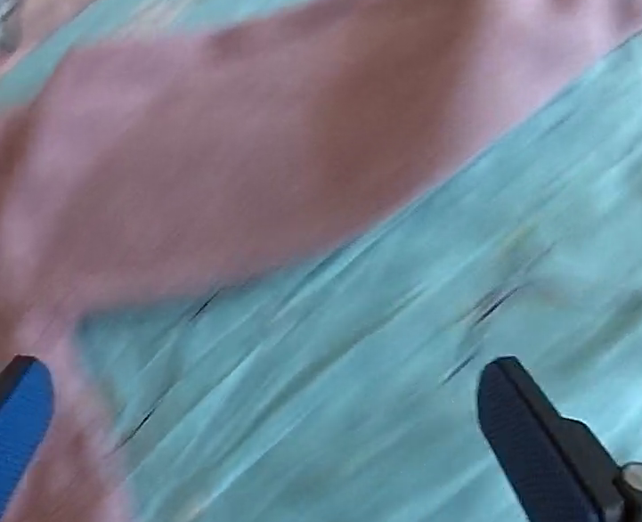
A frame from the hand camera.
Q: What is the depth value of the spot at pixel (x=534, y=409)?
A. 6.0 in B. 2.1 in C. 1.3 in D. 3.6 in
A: D.
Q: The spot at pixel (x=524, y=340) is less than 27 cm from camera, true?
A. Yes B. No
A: A.
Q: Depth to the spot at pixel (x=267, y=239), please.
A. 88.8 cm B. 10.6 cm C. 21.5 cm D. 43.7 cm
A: C.
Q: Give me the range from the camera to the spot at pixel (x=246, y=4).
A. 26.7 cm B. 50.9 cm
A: A.
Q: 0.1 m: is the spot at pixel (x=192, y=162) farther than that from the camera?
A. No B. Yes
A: B.
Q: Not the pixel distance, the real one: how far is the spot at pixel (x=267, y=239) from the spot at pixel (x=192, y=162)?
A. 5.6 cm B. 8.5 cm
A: A.
